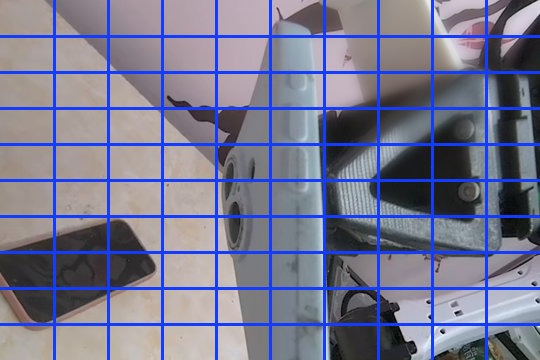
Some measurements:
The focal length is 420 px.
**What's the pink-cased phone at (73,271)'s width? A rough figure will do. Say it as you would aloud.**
seventy-eight millimetres

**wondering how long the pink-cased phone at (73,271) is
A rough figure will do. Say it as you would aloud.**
one hundred forty-five millimetres

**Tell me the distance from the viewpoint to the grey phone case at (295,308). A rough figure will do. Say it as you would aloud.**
sixty-nine millimetres

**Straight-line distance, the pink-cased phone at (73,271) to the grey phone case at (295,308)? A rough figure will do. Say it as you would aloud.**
three hundred eighty millimetres

